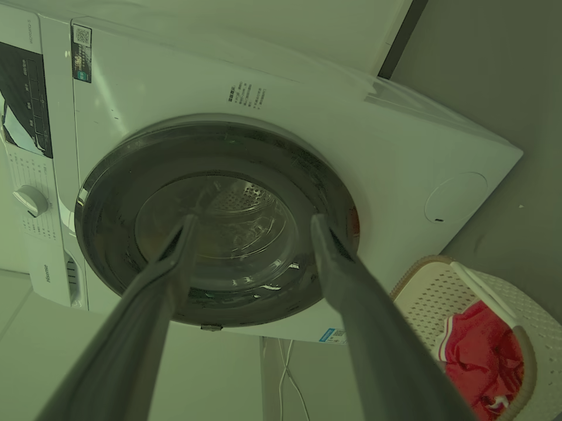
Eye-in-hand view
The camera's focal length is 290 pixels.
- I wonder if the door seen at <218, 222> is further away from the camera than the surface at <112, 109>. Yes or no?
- yes
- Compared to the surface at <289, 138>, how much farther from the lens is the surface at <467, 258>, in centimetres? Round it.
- 22 cm
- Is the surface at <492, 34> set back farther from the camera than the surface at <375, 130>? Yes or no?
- yes
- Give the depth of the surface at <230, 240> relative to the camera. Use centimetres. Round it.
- 62 cm
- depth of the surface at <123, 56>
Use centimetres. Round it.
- 34 cm
